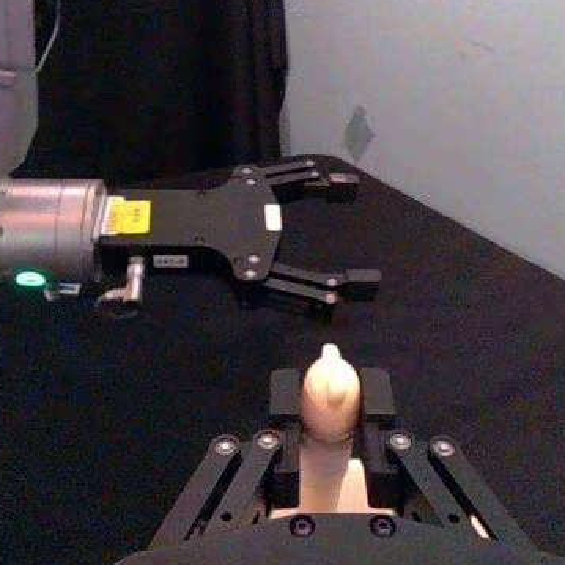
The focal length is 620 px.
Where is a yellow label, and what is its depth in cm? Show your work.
Location: (126, 216)
Edges: (106, 215), (150, 215)
Apparent size = 150 - 106 = 44 px
Real size ≈ 2.3 cm
Depth = focal length * real size / apparent size = 620 * 2.3 / 44 = 32.4 cm
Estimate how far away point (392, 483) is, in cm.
13.0
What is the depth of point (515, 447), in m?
0.355
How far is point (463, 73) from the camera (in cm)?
60.3
